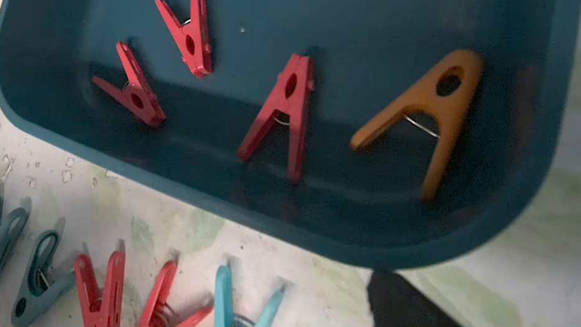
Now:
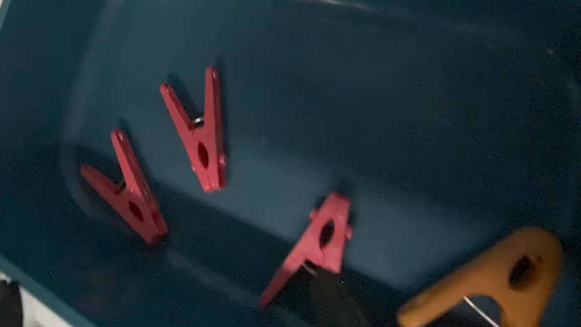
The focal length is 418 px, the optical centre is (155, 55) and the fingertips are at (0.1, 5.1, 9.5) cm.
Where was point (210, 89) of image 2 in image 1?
out of view
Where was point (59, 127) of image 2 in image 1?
[74, 51]
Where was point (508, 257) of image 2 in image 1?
[437, 72]
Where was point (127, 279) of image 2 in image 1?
[134, 157]
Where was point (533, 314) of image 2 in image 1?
[457, 111]
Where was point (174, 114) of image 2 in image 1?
[167, 18]
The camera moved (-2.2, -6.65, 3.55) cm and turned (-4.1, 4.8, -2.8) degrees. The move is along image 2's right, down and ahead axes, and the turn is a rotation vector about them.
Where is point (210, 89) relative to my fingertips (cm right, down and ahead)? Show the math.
Match in image 1: out of view, so can't triangulate
Estimated depth ≈ 20.8 cm
Right of the camera = (x − centre x) × depth ÷ focal length = (210 − 155) × 20.8 ÷ 418 = 2.7 cm
Down from the camera = (y − centre y) × depth ÷ focal length = (89 − 55) × 20.8 ÷ 418 = 1.7 cm
From the fingertips = (right, down, depth) − fingertips = (2.7, 1.7, 20.8) − (0.1, 5.1, 9.5) = (2.6, -3.4, 11.3) cm
Between the fingers? no
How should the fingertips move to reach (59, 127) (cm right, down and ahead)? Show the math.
Match in image 1: (74, 51)
Lens distortion: small
Corrected for the turn = (74, 51) rotated by (4.1, -4.8, 2.8) degrees = (38, 16)
Disparity in y = 16 − 127 = -111 px
Pixels from centre = 16 − 55 = -39 px
Depth = (focal length × move down − pixels from centre × move ahead) ÷ disparity = (418 × (-6.65) − (-39) × 3.55) ÷ (-111) = (-2779.7 − (-138.45)) ÷ (-111) = -2641.25 ÷ (-111) = 23.8 cm
Right of the camera ≈ -5.5 cm
Down from the camera ≈ 3.9 cm
From the fingertips = (right, down, depth) − fingertips = (-5.5, 3.9, 23.8) − (0.1, 5.1, 9.5) = (-5.6, -1.2, 14.3) cm
Between the fingers? no
